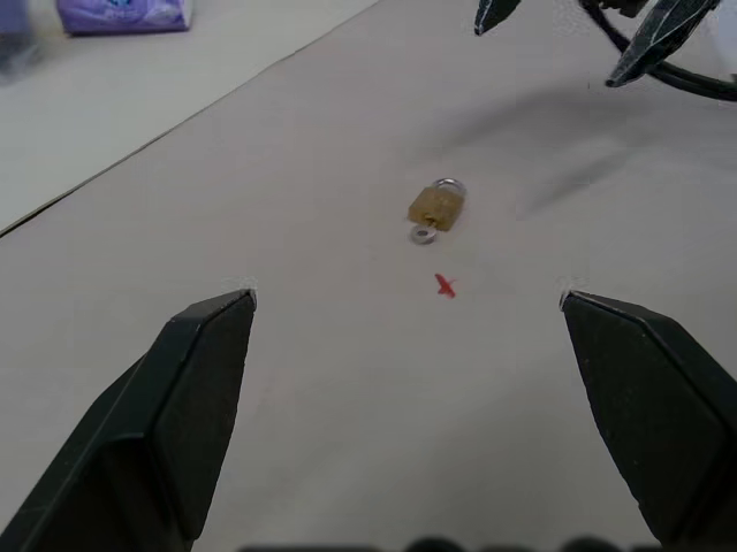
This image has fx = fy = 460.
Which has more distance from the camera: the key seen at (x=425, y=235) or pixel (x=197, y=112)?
pixel (x=197, y=112)

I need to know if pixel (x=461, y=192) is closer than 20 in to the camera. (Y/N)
Y

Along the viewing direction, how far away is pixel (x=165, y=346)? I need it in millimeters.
69

